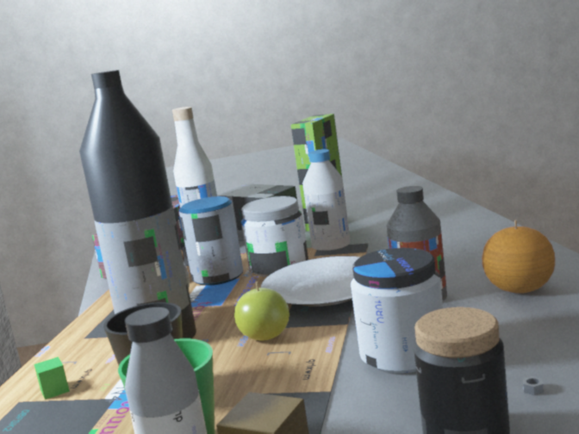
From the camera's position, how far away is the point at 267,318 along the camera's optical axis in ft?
2.565

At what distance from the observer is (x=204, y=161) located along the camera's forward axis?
111.7 cm

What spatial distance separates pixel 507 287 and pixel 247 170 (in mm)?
1058

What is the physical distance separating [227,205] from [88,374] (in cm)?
30.8

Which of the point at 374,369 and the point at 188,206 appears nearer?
the point at 374,369

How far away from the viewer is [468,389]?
0.536 m

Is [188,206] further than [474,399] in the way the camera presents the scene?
Yes

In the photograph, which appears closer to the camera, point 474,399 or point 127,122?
point 474,399

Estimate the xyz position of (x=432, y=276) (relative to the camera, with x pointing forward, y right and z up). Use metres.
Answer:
(0.692, 0.135, -0.057)

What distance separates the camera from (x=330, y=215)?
3.524 feet

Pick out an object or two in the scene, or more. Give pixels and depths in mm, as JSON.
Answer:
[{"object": "jar", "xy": [461, 373], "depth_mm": 533}, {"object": "nut", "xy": [532, 385], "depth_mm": 628}, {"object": "block", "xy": [52, 377], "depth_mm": 743}, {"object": "plate", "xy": [314, 282], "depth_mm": 954}]

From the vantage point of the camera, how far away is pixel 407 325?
678 millimetres

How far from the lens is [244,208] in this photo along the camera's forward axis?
101.1cm

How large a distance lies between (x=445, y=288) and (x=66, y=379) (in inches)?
16.99

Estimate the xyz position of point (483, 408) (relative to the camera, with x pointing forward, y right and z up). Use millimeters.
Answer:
(541, 143, -141)

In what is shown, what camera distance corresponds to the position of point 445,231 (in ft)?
3.620

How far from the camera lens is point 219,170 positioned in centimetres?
185.7

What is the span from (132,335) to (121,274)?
315 millimetres
